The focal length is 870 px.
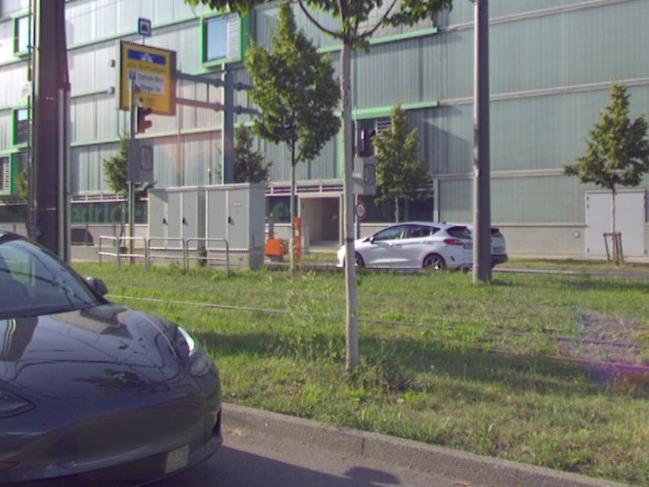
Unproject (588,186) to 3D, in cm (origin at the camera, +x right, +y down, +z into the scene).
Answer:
(993, -211, 3309)

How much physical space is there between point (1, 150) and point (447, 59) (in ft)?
140

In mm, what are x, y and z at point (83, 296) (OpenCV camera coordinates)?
(-1531, 323, 5478)

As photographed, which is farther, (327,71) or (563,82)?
(563,82)

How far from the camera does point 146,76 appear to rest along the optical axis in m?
29.8

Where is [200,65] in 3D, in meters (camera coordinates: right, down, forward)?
(-7.80, -10.85, 53.72)

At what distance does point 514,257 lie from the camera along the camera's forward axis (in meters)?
22.7

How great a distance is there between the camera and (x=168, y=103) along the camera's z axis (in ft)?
99.8

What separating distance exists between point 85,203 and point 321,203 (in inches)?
830

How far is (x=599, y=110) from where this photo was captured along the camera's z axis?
38.4 m

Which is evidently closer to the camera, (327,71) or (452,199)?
(327,71)

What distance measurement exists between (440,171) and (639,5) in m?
11.8

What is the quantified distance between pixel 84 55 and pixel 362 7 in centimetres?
5977

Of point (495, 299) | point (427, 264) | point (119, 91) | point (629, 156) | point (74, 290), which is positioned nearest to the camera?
point (74, 290)

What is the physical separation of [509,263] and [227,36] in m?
34.4

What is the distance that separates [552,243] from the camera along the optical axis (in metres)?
39.8

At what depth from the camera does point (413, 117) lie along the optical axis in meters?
44.5

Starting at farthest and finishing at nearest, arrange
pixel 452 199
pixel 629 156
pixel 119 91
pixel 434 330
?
pixel 452 199
pixel 629 156
pixel 119 91
pixel 434 330

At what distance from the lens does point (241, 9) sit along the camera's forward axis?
7077 mm

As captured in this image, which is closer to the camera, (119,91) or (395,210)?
(119,91)

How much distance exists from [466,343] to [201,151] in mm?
46306

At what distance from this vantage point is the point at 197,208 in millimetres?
23389

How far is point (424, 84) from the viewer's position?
43836mm
